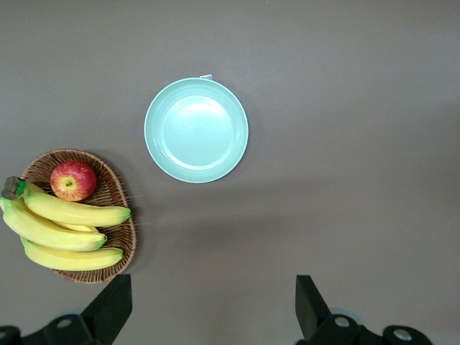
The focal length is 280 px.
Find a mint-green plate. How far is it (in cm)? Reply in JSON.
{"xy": [195, 129], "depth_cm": 54.5}
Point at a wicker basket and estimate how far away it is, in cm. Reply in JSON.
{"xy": [116, 195], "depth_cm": 54.2}
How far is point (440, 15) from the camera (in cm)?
51.9
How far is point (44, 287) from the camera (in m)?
0.60
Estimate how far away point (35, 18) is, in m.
0.51
